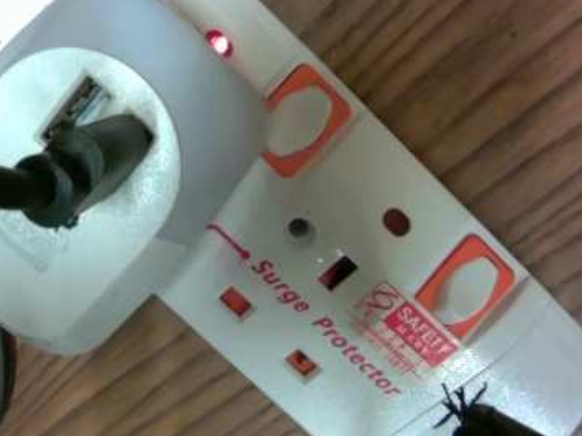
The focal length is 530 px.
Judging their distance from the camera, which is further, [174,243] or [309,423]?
[309,423]

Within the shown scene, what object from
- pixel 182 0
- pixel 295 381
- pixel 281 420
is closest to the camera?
pixel 182 0

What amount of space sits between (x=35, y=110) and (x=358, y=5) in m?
0.084

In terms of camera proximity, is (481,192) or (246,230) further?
(481,192)

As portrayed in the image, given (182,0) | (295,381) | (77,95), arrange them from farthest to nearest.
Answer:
(295,381) → (182,0) → (77,95)

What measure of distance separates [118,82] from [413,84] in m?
0.082

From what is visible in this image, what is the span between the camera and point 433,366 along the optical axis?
0.130m

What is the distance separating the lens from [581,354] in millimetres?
134

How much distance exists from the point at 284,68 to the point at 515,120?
62mm

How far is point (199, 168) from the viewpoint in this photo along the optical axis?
0.284ft

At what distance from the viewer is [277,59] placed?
0.116 meters

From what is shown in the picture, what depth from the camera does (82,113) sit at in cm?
8.2

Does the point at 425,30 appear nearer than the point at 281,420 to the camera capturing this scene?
Yes

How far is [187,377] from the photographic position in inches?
6.27

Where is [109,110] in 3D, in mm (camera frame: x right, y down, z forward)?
(-29, -17, 81)

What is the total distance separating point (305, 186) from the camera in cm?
11.9

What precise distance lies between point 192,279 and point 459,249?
2.41 inches

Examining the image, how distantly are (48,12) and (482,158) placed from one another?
108mm

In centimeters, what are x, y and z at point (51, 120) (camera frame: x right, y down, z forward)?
(-3.9, -1.6, 8.2)

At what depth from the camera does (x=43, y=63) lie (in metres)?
0.080

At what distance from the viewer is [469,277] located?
127mm

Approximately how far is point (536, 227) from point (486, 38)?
0.163ft

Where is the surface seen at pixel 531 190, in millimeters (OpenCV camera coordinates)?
(60, -7, 147)
